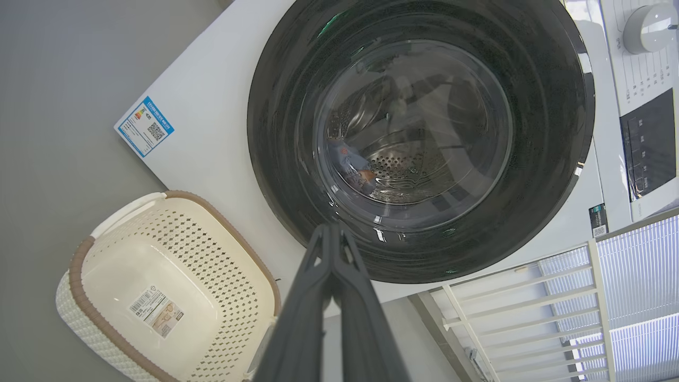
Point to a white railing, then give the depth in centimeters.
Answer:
(531, 297), 128.3 centimeters

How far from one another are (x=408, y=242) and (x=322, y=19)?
352 mm

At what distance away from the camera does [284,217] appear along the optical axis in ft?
1.402

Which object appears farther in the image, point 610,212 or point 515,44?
point 610,212

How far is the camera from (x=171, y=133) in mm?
446

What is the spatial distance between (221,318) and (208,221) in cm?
20.0

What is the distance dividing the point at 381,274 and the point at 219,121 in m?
0.373

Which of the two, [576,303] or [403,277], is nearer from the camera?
[403,277]

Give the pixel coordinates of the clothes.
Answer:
[351, 164]

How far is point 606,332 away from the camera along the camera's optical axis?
47.84 inches

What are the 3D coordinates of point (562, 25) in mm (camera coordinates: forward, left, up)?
(260, -239, 169)

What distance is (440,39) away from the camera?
316 mm

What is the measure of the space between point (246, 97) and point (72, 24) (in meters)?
0.450

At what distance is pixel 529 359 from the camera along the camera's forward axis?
1.373 meters

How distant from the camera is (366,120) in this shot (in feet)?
1.393

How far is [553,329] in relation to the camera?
1306 millimetres

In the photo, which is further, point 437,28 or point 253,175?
point 253,175

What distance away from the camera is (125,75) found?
0.543 metres

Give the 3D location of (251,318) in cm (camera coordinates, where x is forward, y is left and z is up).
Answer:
(46.0, 15.5, -24.3)
